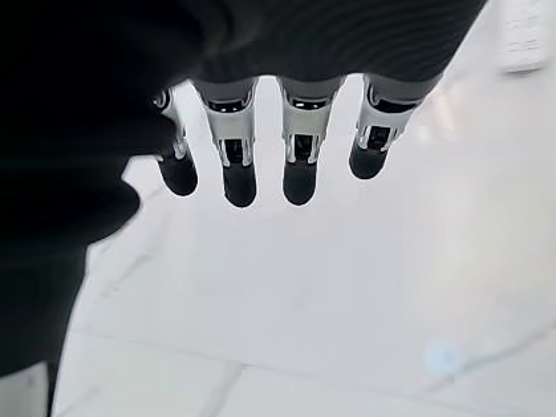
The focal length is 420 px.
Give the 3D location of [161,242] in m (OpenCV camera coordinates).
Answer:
(-0.261, 0.076, 0.931)

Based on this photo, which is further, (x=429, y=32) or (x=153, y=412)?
(x=153, y=412)

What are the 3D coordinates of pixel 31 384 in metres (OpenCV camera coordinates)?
(-0.038, 0.027, 0.062)

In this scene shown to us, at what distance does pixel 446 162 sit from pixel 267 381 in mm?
492

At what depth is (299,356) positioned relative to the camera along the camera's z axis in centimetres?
73.8

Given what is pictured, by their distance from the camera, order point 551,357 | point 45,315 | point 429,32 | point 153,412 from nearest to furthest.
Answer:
point 45,315, point 429,32, point 551,357, point 153,412

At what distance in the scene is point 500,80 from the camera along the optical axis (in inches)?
26.80

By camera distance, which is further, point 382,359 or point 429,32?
point 382,359

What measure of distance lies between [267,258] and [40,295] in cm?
75.0

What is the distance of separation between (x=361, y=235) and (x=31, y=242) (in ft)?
2.31

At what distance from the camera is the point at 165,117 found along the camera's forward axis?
70 millimetres

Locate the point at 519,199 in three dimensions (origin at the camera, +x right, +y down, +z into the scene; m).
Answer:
(0.354, -0.011, 0.635)

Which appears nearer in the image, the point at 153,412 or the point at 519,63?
the point at 519,63

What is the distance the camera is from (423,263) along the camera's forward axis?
67.6cm

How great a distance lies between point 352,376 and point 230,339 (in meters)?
0.25

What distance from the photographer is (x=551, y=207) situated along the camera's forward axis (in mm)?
614

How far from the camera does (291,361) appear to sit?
743 mm

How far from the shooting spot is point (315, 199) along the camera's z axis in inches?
30.90

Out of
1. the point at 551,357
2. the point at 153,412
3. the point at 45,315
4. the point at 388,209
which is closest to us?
the point at 45,315

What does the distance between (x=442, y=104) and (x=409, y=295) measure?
315 mm

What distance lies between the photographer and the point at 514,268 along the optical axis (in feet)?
2.03

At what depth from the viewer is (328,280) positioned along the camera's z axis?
742 millimetres

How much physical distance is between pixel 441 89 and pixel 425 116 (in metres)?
0.05
